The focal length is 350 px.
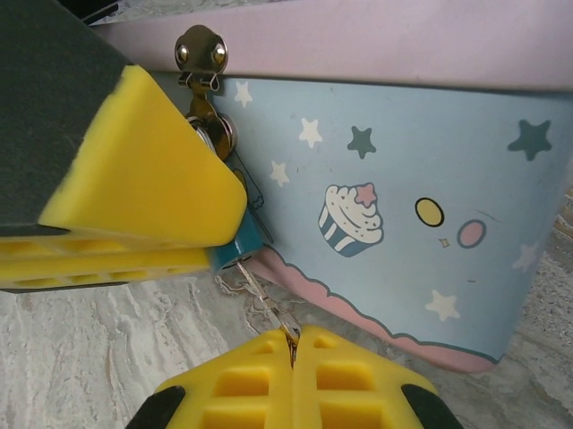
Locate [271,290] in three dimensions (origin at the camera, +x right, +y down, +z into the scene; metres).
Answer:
(-0.009, 0.042, 0.191)

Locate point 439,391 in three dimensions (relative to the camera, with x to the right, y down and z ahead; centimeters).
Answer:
(6.2, 7.3, 14.2)

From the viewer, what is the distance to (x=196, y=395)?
0.062m

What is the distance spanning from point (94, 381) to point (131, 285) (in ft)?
0.183

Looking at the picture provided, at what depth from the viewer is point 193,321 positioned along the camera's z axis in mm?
191

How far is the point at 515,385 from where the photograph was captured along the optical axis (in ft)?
0.449

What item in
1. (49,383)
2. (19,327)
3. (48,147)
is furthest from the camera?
(19,327)

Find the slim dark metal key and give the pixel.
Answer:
[266,304]

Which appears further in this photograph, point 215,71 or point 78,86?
point 215,71

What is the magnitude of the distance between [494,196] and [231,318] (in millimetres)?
152

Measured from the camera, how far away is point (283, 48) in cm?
7.6

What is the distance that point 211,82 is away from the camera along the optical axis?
0.094 m

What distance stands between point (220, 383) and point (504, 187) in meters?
0.067

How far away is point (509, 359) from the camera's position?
14.3 cm

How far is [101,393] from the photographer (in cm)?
17.9

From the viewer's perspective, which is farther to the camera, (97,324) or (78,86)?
(97,324)

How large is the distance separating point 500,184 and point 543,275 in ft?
0.419

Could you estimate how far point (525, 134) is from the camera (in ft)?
0.199
